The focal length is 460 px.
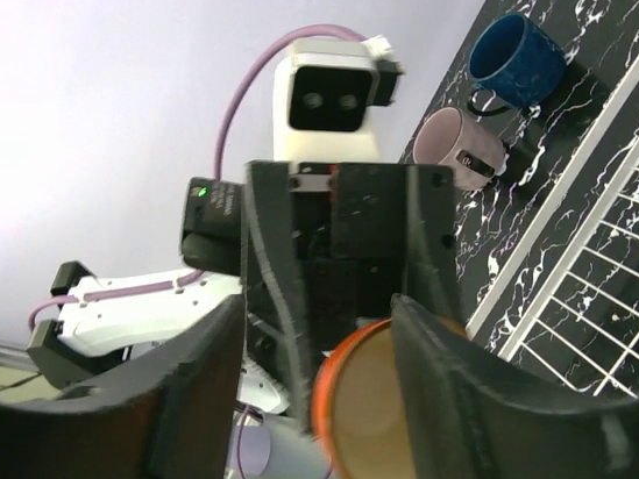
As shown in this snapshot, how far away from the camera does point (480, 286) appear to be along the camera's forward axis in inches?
21.81

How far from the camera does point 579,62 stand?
1.769 ft

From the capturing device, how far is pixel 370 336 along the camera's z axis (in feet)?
0.495

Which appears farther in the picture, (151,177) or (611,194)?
(151,177)

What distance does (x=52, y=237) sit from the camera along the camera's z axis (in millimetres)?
728

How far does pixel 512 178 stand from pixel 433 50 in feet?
1.095

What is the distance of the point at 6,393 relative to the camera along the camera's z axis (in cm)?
75.8

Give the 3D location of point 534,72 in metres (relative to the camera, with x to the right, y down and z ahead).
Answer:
(0.254, -0.197, 0.535)

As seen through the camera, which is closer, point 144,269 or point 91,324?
point 91,324

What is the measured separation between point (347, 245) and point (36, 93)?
2.052 ft

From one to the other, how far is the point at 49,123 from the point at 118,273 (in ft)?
0.854

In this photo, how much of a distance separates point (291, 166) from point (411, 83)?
626mm

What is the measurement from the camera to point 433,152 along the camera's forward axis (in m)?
0.619

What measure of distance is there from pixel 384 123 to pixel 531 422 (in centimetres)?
79.7

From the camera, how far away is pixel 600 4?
0.543 metres

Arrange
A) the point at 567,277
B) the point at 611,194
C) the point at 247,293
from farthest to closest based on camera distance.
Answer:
1. the point at 567,277
2. the point at 611,194
3. the point at 247,293

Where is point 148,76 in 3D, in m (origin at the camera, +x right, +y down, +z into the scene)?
(-0.256, -0.244, 0.680)

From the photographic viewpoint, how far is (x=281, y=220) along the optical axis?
0.676ft

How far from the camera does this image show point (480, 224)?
589 mm

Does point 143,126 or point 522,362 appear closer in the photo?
point 522,362

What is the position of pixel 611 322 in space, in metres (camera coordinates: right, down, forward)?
(0.264, 0.075, 0.406)

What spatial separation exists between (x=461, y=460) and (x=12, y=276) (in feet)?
2.756

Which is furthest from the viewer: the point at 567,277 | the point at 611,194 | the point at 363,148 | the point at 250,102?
the point at 250,102
